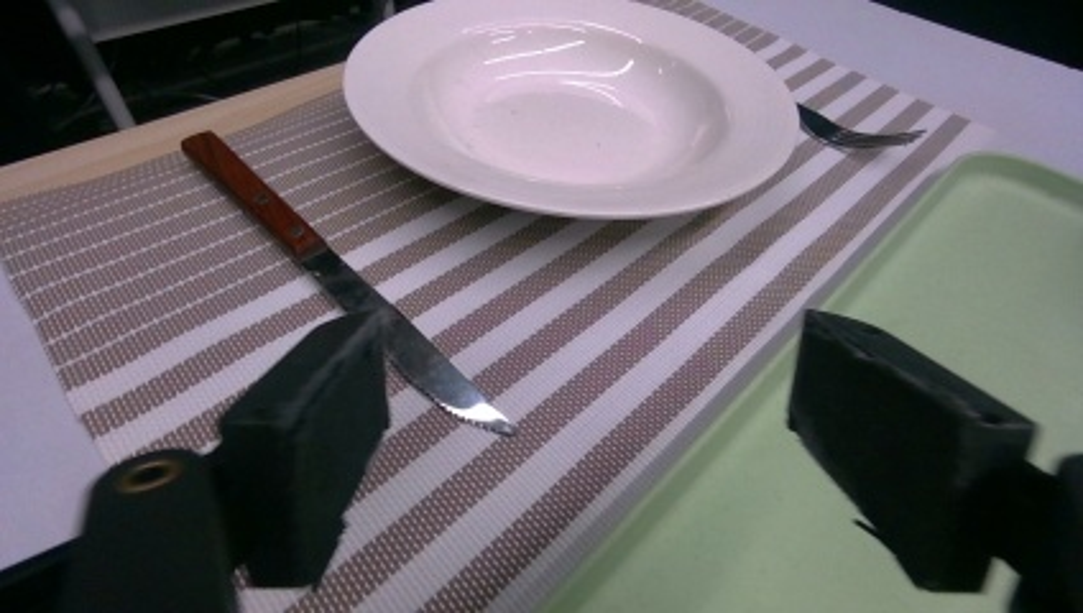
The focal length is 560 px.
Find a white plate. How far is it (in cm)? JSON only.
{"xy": [570, 108], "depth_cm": 29.6}
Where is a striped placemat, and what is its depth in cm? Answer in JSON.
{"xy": [606, 320], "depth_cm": 21.1}
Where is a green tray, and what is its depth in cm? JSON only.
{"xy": [742, 542], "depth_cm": 15.8}
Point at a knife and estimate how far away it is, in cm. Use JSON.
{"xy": [420, 361], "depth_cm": 19.1}
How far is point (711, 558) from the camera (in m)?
0.154
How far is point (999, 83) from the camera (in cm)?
36.6
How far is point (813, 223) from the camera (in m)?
0.260
